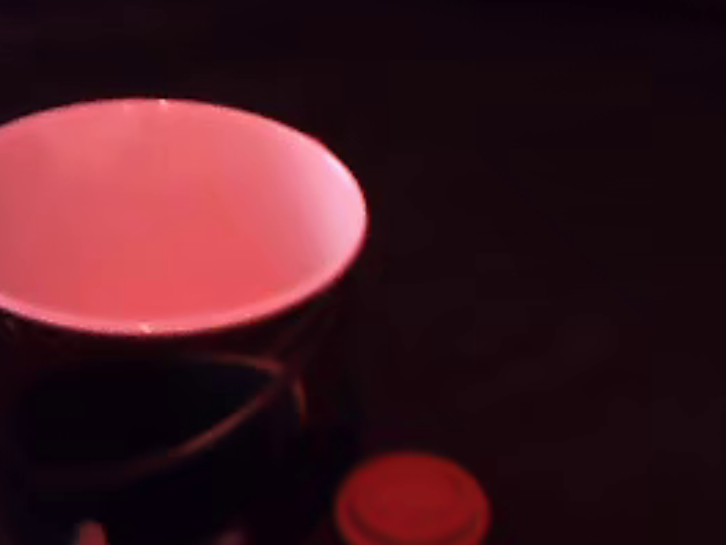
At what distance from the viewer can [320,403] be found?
0.255 m

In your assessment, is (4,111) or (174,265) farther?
(4,111)

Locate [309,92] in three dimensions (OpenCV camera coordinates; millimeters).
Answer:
(-19, -64, 443)

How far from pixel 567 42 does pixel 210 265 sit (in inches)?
9.64

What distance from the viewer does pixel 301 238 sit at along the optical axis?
273 millimetres

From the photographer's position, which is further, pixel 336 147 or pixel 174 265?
pixel 336 147

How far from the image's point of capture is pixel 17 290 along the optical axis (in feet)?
0.881

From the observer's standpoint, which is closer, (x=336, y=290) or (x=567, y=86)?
(x=336, y=290)

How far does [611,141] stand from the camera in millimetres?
429

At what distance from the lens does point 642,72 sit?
47.1 cm

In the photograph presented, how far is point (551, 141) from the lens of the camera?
0.426 meters

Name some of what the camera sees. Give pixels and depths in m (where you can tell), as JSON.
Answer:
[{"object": "dark cloth", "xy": [699, 312], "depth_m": 0.352}, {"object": "coffee cup", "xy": [147, 312]}]

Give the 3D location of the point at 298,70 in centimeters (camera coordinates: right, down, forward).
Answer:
(-2.3, -7.3, 45.4)

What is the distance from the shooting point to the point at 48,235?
0.274m

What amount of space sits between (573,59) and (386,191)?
123 millimetres

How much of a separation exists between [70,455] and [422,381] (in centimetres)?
11.0

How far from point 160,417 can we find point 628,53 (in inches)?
12.25

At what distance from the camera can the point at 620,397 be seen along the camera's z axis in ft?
1.051
